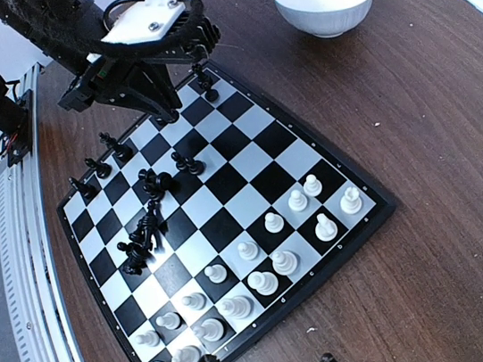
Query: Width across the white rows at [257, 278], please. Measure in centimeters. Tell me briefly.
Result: It's about 2.5 cm across.
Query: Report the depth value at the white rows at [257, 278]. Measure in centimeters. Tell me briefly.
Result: I'd say 23.9 cm.
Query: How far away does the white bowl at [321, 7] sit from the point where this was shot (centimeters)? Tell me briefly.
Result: About 27.4 cm from the camera.
